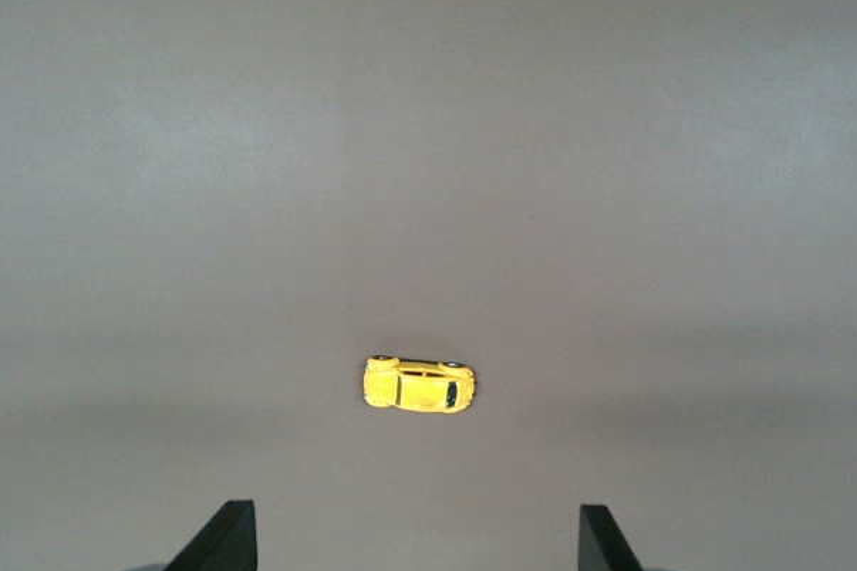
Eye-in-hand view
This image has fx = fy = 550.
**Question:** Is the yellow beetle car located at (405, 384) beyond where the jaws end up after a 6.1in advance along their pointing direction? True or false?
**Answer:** True

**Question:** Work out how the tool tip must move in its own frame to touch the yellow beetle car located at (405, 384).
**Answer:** The TCP reaches the yellow beetle car located at (405, 384) after a tool-frame translation of 3.4cm left, 4.2cm down and 34.1cm forward.

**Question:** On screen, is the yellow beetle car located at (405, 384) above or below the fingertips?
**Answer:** The yellow beetle car located at (405, 384) appears above the fingertips in the picture.

